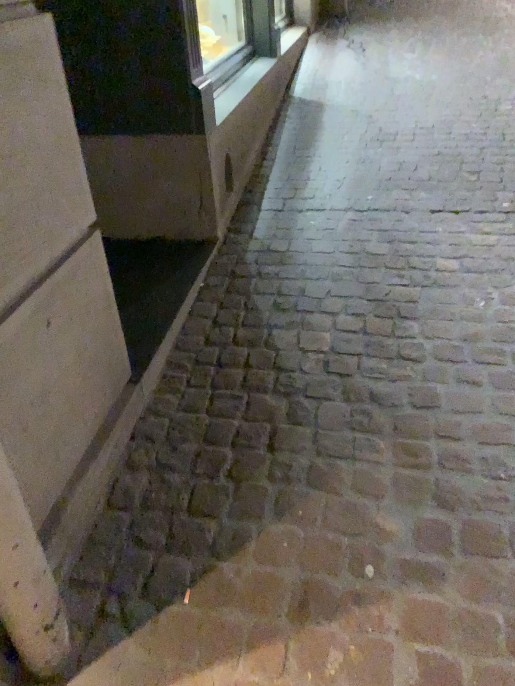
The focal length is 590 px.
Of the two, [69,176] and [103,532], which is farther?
[103,532]

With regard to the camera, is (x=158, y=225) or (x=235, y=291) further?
(x=158, y=225)

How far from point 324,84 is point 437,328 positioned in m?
3.14

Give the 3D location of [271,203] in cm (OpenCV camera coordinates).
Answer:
(7, -70, 293)

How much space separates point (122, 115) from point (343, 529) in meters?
1.82

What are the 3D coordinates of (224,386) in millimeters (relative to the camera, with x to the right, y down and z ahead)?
(-103, 135, 1835)

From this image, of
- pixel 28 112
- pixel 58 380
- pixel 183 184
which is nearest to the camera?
pixel 28 112

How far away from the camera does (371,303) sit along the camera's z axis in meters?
2.15

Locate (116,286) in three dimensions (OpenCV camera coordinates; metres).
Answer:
(-0.54, -0.22, 2.26)

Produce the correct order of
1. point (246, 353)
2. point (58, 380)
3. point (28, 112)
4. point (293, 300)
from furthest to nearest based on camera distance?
point (293, 300) > point (246, 353) > point (58, 380) > point (28, 112)

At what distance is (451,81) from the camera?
14.3 feet

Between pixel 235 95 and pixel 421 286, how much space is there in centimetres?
172

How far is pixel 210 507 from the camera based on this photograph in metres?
1.47

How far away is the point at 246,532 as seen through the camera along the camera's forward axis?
1.41 meters

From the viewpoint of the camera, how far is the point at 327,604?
1.26m

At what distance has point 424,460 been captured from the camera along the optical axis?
1.56 meters

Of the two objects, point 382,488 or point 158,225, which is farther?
point 158,225

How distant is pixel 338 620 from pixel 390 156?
268cm

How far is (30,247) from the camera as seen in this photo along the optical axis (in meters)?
1.17

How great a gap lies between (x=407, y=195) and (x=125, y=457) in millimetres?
1966

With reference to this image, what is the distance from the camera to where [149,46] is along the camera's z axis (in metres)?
2.19

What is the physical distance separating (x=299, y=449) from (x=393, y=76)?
154 inches

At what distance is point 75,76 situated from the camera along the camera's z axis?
7.54 ft
